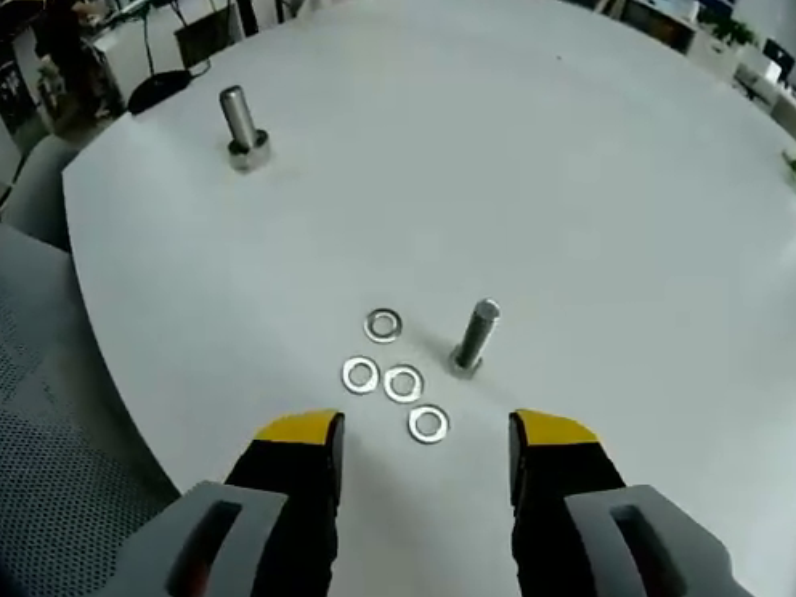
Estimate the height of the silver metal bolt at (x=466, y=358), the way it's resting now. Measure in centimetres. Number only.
6.0
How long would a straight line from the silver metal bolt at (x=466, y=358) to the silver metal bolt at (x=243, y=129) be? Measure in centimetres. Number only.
22.2
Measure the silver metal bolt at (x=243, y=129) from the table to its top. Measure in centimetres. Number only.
6.4
